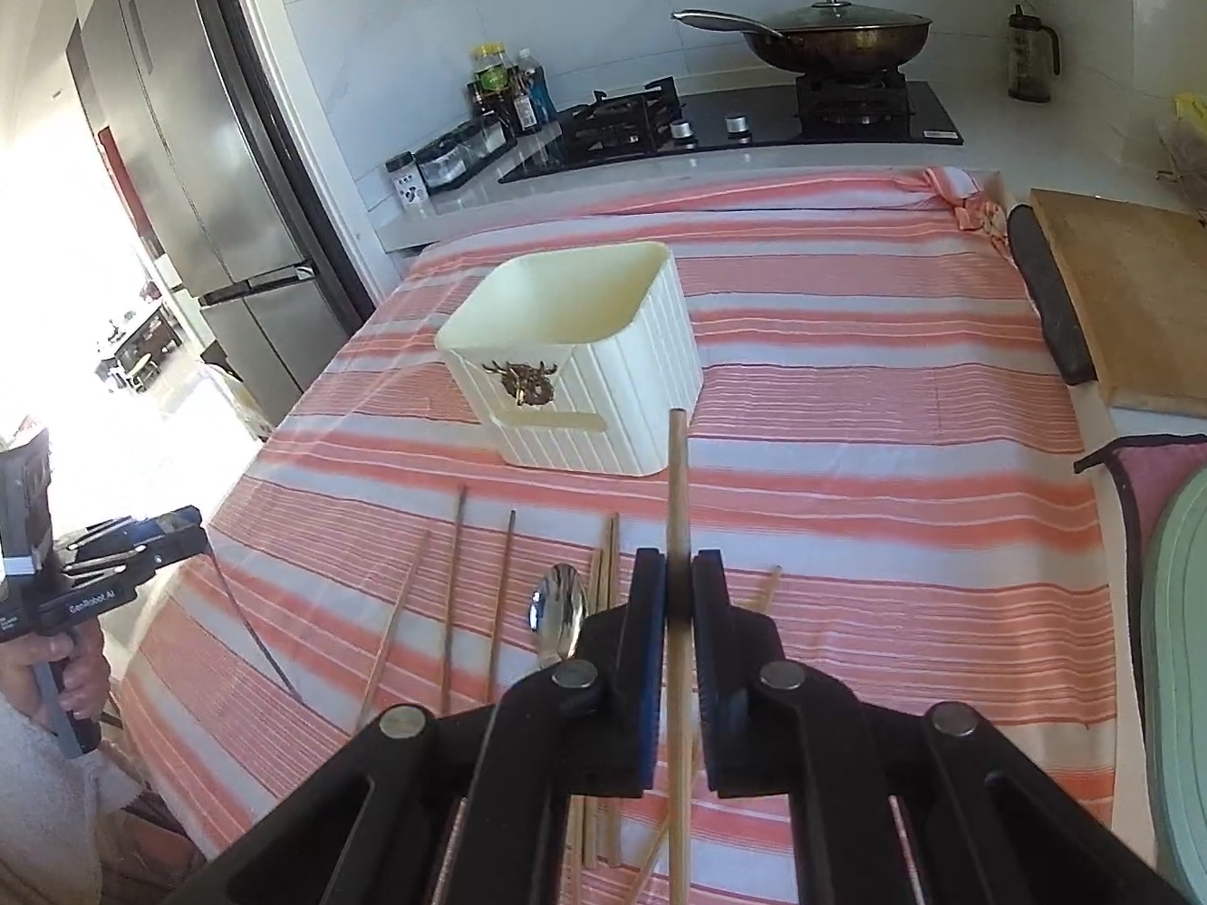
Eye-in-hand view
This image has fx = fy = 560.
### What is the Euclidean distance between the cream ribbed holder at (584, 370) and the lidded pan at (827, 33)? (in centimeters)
It comes to 65.7 cm.

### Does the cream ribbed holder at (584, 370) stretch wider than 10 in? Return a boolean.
False

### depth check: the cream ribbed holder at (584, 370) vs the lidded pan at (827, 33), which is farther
The lidded pan is further away.

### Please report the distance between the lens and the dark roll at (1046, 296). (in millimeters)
The depth is 387 mm.

